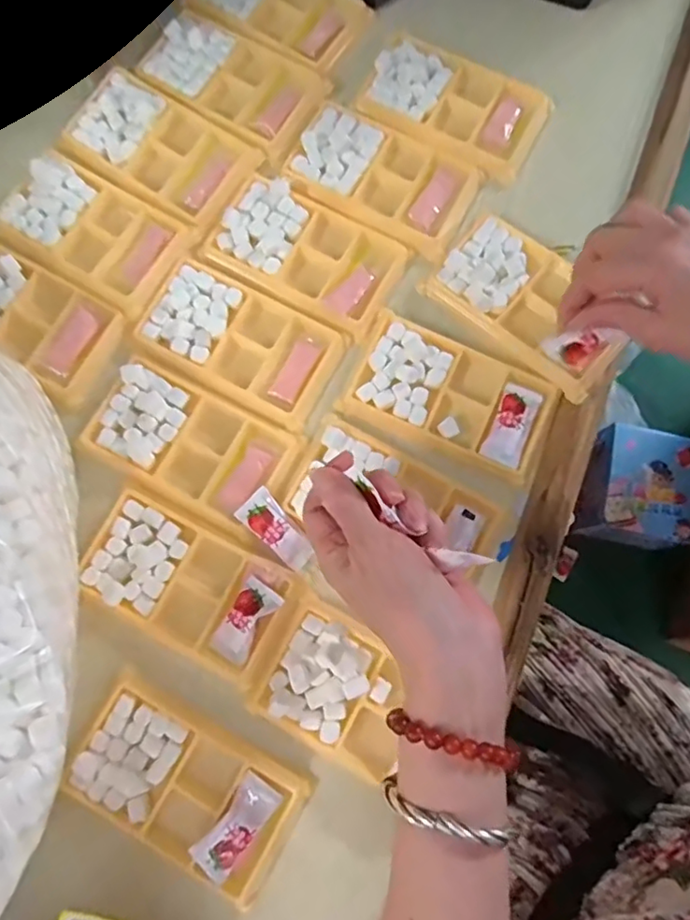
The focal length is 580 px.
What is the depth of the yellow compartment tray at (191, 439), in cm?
38.5
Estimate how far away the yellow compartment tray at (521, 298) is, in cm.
39.9
